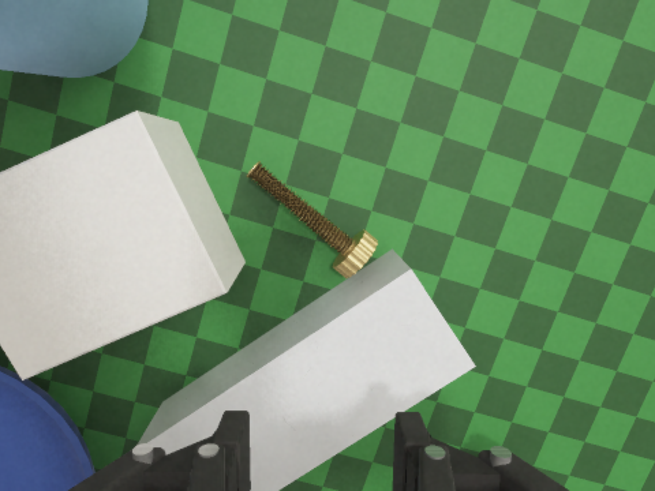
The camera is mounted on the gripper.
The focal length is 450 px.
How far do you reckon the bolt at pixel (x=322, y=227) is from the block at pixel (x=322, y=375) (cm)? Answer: about 5.3 centimeters
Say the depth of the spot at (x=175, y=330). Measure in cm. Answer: about 18.6 centimeters
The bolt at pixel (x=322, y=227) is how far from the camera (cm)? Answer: about 16.8 centimeters
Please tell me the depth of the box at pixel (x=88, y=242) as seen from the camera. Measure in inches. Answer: about 5.3 inches
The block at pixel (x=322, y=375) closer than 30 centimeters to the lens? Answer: yes
